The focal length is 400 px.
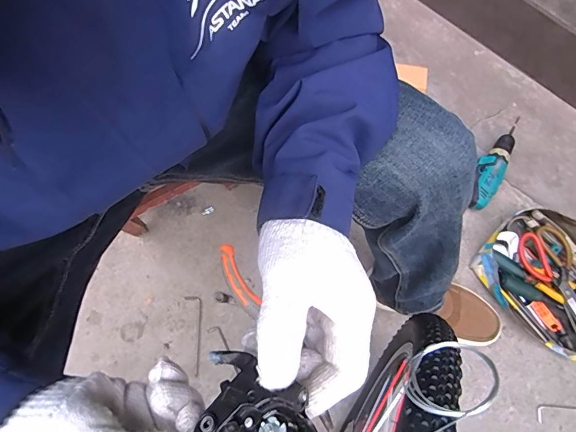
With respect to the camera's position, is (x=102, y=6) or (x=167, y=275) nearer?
(x=102, y=6)

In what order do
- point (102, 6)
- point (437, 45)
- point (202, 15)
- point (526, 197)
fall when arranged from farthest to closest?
point (437, 45)
point (526, 197)
point (202, 15)
point (102, 6)

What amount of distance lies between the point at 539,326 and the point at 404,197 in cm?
60.1

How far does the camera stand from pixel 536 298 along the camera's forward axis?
730 millimetres

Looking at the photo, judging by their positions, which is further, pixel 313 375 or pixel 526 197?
pixel 526 197

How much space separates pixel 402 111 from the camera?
14.02 inches

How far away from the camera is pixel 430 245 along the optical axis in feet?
1.580

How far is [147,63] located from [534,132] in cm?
93.5

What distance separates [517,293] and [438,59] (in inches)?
23.32

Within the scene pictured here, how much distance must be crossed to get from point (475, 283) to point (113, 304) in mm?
744

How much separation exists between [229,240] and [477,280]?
0.527 m

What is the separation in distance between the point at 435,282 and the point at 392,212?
0.688 feet

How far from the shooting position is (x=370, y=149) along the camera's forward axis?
0.325 metres

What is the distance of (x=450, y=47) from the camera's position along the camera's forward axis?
0.982 metres

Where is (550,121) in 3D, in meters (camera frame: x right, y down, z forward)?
(0.616, -0.221, 0.906)

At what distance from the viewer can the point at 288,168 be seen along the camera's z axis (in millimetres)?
296

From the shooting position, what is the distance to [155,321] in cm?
81.7

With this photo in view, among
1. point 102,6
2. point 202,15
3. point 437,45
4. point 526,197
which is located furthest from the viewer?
point 437,45

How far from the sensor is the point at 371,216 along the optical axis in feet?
1.333

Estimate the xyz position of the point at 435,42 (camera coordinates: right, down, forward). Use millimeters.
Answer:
(369, -433, 991)

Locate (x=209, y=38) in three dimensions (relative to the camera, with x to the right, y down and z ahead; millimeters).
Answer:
(-51, -117, 271)

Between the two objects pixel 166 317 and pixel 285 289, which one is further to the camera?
pixel 166 317

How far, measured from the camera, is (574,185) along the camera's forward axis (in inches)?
33.73
